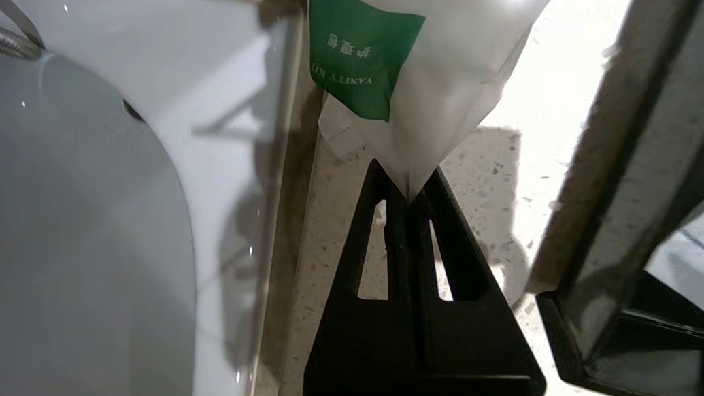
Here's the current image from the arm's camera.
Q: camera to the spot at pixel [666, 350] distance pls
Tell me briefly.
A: 15.4 centimeters from the camera.
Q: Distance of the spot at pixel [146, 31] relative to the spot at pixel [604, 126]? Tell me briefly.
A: Close to 39.5 centimeters.
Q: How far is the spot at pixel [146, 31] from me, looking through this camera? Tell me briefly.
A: Looks like 40.5 centimeters.
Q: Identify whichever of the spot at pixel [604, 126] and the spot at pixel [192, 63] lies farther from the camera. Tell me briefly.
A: The more distant is the spot at pixel [192, 63].
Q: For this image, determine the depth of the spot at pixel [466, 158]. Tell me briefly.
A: It's 16.5 centimeters away.
